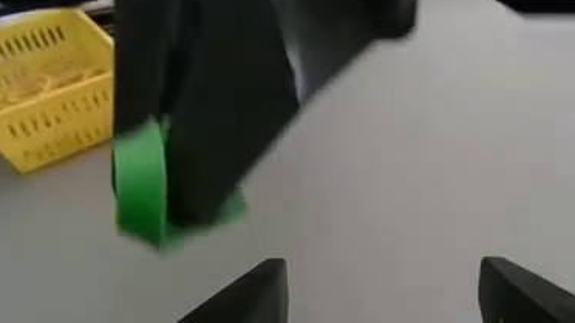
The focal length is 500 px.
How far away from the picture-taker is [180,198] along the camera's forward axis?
3.15 inches

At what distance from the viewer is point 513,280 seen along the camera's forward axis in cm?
8.7

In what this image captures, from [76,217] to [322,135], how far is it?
180 millimetres

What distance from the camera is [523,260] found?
0.897 feet

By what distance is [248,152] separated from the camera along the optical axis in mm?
92

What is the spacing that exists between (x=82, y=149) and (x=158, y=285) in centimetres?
15.9

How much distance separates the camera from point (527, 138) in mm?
362

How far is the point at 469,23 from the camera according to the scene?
1.711ft

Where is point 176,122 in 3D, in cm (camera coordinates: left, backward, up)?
(1.7, -8.4, 0.6)

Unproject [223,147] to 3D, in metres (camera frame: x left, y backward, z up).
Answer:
(0.010, -0.084, 0.002)

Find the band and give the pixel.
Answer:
(142, 181)

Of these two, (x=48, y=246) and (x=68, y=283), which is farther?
(x=48, y=246)

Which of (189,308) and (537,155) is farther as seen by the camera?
(537,155)

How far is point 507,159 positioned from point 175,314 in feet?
0.795

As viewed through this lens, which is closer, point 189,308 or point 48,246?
point 189,308

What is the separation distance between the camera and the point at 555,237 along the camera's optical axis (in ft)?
0.933

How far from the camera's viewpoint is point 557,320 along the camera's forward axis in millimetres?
71

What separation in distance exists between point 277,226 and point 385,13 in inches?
8.44
